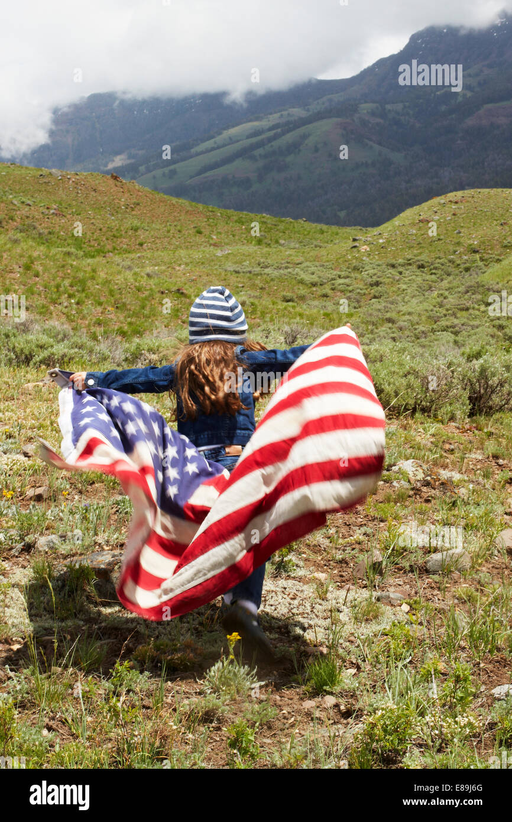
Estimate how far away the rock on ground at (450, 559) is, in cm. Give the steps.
Endpoints: (424, 562), (471, 559)
Actual span ≈ 30.2 cm
Span in pixels = sqrt((471 - 424)^2 + (562 - 559)^2) = 47 px
Focal length ≈ 530 px
Depth = focal length * actual span / span in pixels = 530 * 30.2 / 47 = 340.6 cm
